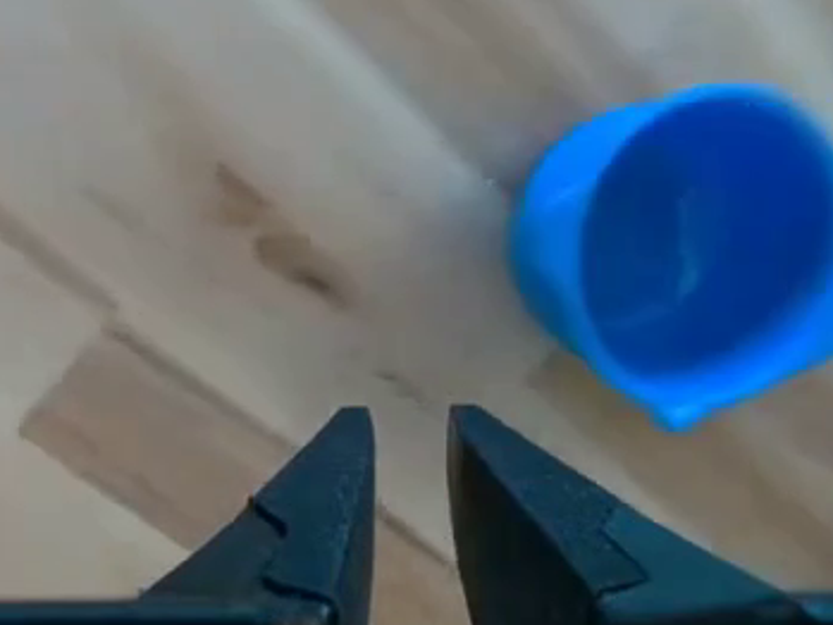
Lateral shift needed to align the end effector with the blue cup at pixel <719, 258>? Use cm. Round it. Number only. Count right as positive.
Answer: 10
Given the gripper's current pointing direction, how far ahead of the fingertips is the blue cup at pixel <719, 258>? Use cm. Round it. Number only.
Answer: 11
